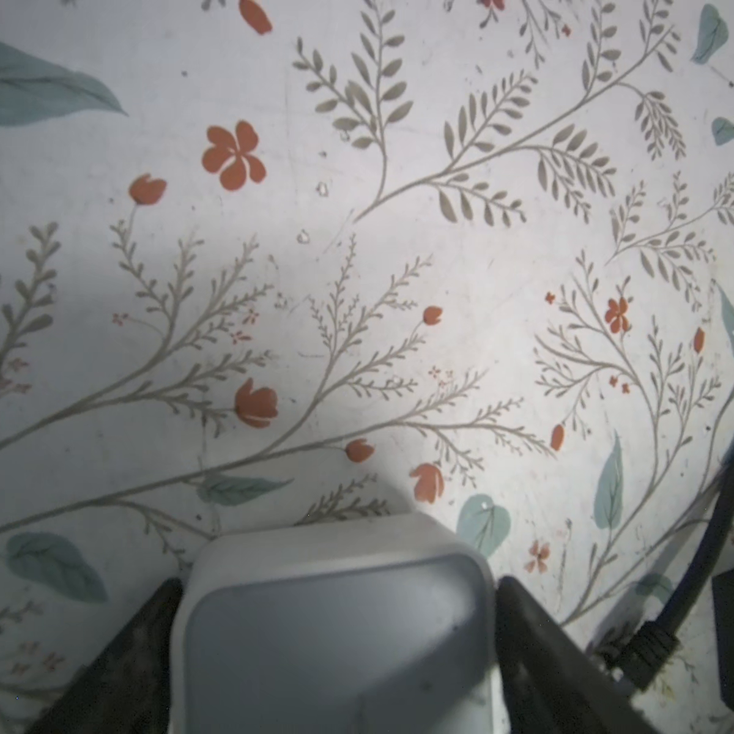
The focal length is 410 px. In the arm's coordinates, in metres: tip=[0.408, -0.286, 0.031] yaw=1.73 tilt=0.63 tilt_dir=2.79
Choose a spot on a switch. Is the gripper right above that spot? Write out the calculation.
Switch: pixel (335, 649)
Spot straight below the gripper: (334, 605)
Offset right in the image ≈ -0.004 m
Offset up in the image ≈ -0.001 m
Image right, in the arm's axes = (cos(yaw), sin(yaw)) = (cos(1.73), sin(1.73)) = (-0.159, 0.987)
Image up, in the arm's axes = (-sin(yaw), cos(yaw)) = (-0.987, -0.159)
Move = offset right × image right + offset up × image up = -0.004 × (-0.159, 0.987) + (-0.001) × (-0.987, -0.159) = (0.002, -0.004) m
Goal = tip + move = (0.408, -0.286) + (0.002, -0.004) = (0.410, -0.290) m
Length of the move = √(0.002² + (-0.004)²) = 0.004 m
Lined up (within 0.02 m)? 0.004 < 0.02, so yes
